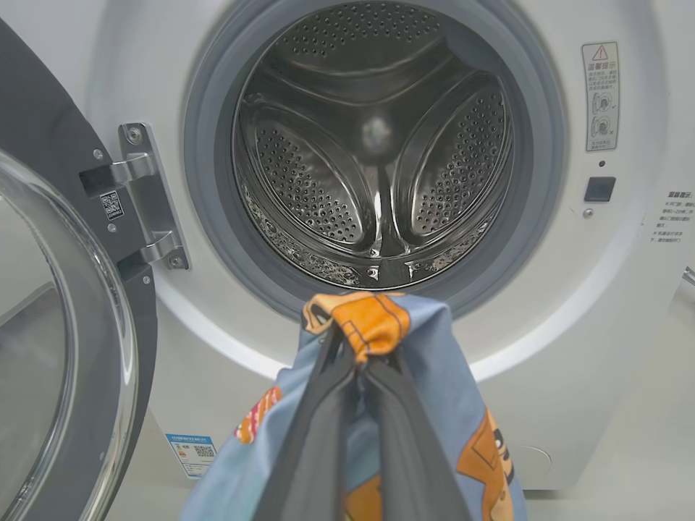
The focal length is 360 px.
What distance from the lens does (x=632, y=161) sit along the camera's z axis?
0.29 meters

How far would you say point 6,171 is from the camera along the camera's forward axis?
16.5 centimetres

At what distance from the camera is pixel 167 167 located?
0.32 m

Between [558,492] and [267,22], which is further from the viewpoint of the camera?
[558,492]

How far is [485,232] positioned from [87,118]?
0.36 meters

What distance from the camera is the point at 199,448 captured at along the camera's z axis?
0.47m

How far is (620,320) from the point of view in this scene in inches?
13.42

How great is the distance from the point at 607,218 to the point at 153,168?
408 millimetres

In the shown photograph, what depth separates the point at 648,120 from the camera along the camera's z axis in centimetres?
27.2

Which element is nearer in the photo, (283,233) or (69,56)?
(69,56)

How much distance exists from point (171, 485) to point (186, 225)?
397 mm

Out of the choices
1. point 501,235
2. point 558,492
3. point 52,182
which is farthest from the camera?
point 558,492

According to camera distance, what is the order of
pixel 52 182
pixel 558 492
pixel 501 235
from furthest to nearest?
pixel 558 492 → pixel 501 235 → pixel 52 182

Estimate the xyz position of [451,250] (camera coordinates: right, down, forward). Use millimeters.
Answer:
(108, -10, 368)

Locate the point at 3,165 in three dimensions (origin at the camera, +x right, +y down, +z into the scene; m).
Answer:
(-0.160, -0.045, 0.164)

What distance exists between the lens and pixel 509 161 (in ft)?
1.05

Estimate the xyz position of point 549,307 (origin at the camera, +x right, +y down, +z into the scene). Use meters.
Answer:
(0.215, 0.051, 0.371)

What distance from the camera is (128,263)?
30.6cm

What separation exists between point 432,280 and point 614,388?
0.794 ft

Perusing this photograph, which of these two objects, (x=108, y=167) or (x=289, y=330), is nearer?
(x=108, y=167)

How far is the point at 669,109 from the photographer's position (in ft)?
0.84

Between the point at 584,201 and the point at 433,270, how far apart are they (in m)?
0.15

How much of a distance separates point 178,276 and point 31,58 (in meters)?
0.21
